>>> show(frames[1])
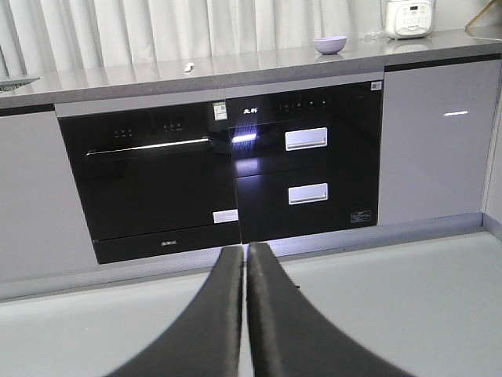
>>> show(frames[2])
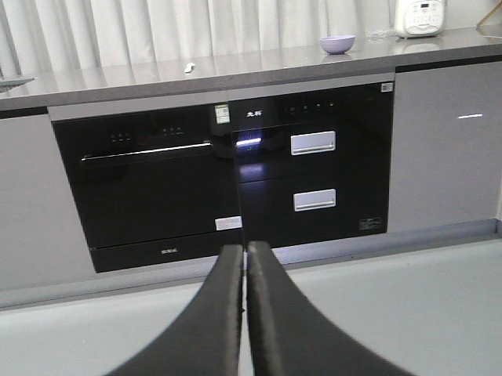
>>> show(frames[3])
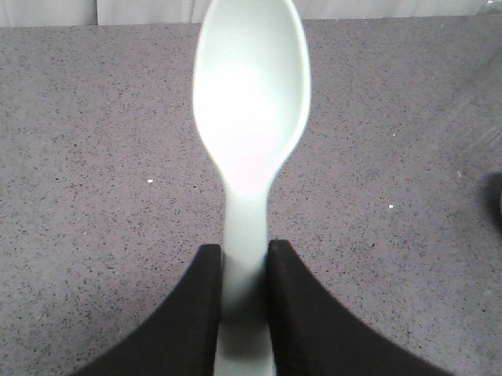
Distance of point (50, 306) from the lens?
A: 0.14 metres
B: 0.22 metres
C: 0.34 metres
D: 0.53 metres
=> C
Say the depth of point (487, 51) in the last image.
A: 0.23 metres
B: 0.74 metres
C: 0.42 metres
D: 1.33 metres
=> B
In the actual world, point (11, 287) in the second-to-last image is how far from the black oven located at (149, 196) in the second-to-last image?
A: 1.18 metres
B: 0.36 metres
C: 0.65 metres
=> C
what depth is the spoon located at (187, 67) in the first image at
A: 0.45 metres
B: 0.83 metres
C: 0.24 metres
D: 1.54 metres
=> D
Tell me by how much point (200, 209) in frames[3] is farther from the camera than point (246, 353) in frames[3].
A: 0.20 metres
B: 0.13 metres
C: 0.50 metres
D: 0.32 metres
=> D
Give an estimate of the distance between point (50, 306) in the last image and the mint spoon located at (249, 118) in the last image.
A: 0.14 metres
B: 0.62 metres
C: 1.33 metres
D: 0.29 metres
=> D
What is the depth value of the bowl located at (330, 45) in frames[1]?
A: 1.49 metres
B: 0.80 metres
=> A
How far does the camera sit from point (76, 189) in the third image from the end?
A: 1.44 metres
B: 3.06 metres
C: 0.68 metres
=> A
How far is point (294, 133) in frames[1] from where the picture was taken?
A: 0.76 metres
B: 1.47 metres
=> B
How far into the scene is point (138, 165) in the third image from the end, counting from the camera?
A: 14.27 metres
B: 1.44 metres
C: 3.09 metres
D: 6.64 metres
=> B
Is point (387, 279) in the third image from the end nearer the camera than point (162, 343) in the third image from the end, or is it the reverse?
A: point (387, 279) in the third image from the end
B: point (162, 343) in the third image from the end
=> B
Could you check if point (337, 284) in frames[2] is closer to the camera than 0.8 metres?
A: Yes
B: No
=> B
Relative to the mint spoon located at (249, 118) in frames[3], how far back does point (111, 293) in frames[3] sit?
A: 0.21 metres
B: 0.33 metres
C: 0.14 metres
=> A
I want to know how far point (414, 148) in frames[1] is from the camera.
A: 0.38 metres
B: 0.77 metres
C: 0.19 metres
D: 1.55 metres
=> D
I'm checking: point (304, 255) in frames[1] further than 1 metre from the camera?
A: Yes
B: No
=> A
